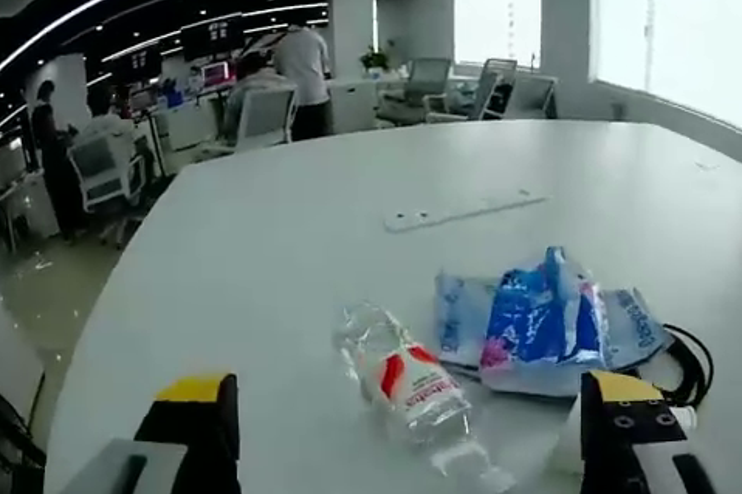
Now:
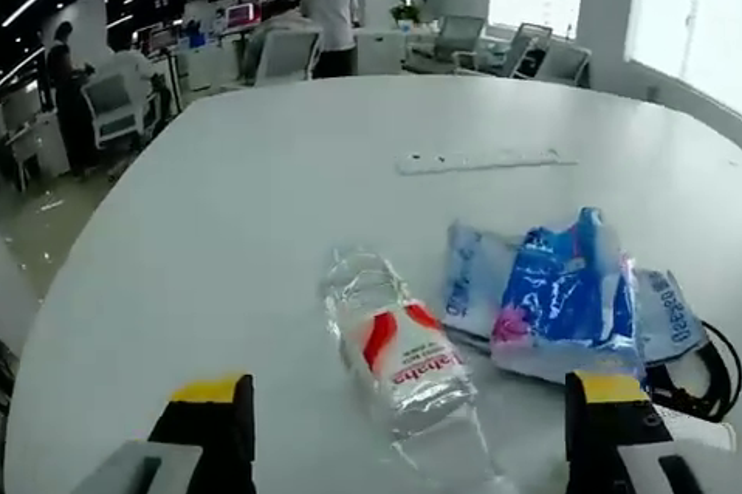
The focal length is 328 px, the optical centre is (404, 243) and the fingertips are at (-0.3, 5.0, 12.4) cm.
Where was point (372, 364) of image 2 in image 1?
[389, 394]
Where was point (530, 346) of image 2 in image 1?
[511, 368]
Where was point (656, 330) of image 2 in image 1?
[623, 341]
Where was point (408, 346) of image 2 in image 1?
[414, 378]
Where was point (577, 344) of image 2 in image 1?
[547, 362]
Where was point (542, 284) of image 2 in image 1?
[518, 317]
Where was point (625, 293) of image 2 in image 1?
[591, 314]
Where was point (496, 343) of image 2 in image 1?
[484, 369]
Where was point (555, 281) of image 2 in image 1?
[529, 313]
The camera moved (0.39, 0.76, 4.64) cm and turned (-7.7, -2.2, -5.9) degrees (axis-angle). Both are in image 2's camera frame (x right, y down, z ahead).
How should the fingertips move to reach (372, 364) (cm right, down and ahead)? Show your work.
Same point in image 1: (389, 394)
Lens distortion: too large to triangulate
Depth ≈ 13.9 cm
Right of the camera ≈ -1.4 cm
Down from the camera ≈ 5.4 cm
From the fingertips = (right, down, depth) − fingertips = (-1.4, 5.4, 13.9) − (-0.3, 5.0, 12.4) = (-1.1, 0.4, 1.5) cm
Between the fingers? maybe
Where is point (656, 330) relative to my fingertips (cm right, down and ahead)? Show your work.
Same point in image 1: (623, 341)
Lens distortion: too large to triangulate
Depth ≈ 18.5 cm
Right of the camera ≈ 18.8 cm
Down from the camera ≈ 6.5 cm
From the fingertips = (right, down, depth) − fingertips = (18.8, 6.5, 18.5) − (-0.3, 5.0, 12.4) = (19.1, 1.5, 6.1) cm
Between the fingers? no
